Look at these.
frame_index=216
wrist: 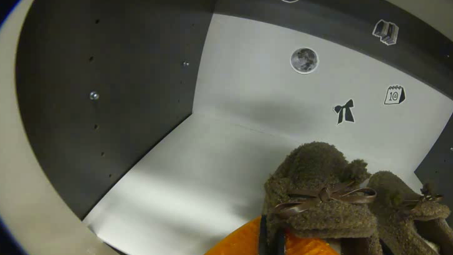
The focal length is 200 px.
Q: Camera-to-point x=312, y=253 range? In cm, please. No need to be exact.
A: Approx. 8 centimetres
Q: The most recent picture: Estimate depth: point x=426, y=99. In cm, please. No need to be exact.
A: Approx. 23 centimetres
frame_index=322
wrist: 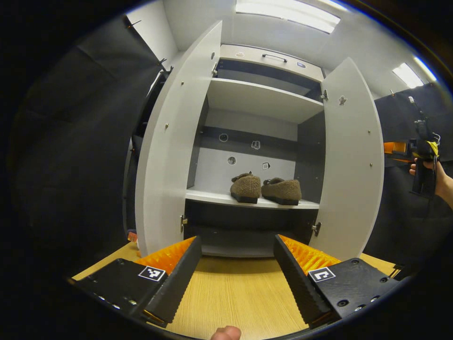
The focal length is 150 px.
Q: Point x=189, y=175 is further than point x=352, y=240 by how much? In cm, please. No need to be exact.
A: Approx. 33 centimetres
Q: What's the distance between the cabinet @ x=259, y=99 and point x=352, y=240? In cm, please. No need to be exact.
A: Approx. 70 centimetres
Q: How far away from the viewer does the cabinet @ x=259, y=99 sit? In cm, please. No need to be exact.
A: Approx. 59 centimetres
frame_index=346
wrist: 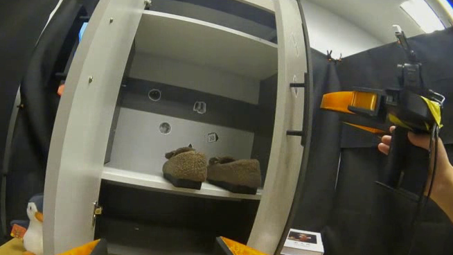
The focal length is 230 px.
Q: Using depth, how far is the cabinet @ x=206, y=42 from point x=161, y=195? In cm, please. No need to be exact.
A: Approx. 60 centimetres
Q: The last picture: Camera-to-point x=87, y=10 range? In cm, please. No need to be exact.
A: Approx. 95 centimetres
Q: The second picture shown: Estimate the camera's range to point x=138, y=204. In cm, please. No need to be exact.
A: Approx. 18 centimetres
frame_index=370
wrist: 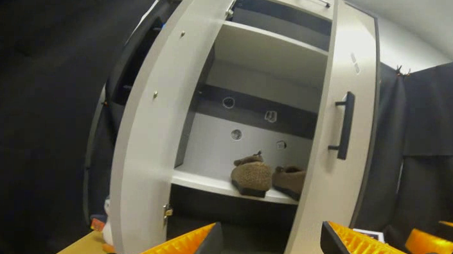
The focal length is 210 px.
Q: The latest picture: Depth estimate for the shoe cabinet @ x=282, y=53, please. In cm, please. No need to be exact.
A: Approx. 62 centimetres
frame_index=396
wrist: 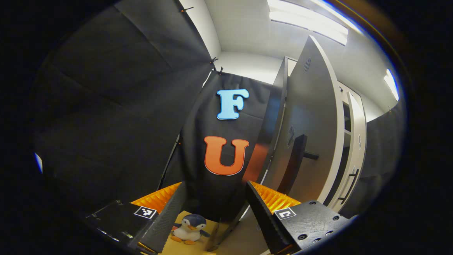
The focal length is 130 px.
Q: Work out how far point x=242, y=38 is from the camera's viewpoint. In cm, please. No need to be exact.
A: Approx. 162 centimetres
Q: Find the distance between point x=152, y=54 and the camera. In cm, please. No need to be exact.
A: Approx. 46 centimetres
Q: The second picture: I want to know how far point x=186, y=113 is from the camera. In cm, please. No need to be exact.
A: Approx. 33 centimetres
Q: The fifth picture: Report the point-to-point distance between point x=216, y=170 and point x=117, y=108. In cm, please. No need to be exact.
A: Approx. 65 centimetres
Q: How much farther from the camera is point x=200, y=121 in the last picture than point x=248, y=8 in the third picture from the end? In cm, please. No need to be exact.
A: 22 centimetres
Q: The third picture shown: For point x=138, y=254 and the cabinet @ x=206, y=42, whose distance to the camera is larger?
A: The cabinet @ x=206, y=42
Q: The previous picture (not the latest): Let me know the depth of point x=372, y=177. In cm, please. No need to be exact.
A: Approx. 88 centimetres
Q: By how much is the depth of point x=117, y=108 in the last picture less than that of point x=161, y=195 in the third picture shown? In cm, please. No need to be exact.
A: 32 centimetres
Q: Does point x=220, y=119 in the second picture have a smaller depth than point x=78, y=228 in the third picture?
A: No
